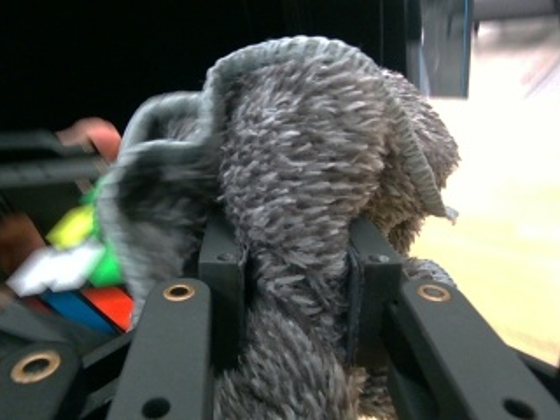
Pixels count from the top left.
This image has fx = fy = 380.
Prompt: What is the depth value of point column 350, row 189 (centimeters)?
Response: It's roughly 8 centimeters from the lens.

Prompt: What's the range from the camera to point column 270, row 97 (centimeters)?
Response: Looks like 8 centimeters.

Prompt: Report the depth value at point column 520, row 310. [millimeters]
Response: Approximately 229 millimeters.

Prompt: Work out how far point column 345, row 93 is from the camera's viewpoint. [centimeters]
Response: 8 centimeters, roughly.

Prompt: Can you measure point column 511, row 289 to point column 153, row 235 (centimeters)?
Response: It comes to 24 centimeters.

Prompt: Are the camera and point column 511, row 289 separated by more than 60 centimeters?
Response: no

